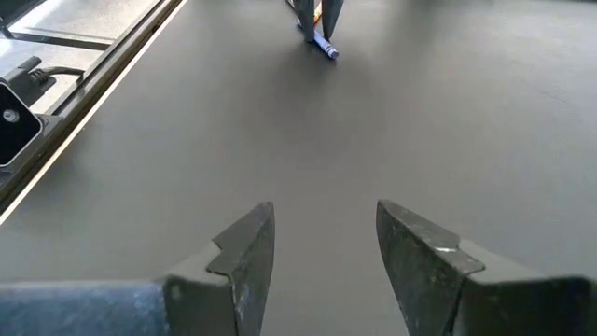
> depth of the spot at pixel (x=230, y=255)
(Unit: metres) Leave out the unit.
0.066
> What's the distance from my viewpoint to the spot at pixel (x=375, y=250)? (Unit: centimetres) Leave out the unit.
19.0
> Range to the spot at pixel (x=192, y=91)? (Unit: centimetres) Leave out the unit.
27.7
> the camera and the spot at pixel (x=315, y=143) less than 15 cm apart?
Nope
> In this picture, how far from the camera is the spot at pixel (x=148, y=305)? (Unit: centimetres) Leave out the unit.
3.4
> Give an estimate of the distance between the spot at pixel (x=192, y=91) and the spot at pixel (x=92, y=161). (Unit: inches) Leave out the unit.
4.0
